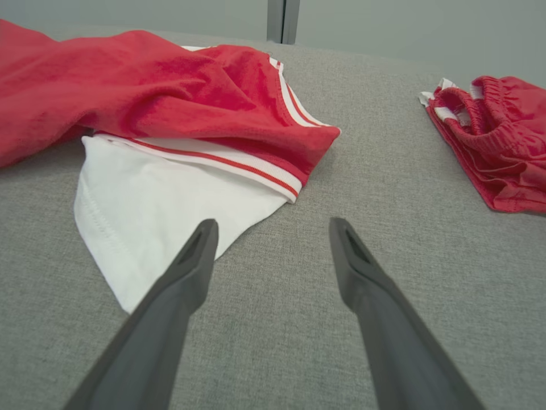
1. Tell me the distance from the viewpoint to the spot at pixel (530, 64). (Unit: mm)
634
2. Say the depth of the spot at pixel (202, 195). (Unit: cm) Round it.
19
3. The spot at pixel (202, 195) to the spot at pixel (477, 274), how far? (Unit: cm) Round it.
19
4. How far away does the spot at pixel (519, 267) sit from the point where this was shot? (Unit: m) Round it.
0.19
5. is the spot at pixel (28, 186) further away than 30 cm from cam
nope
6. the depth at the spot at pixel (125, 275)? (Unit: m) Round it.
0.16
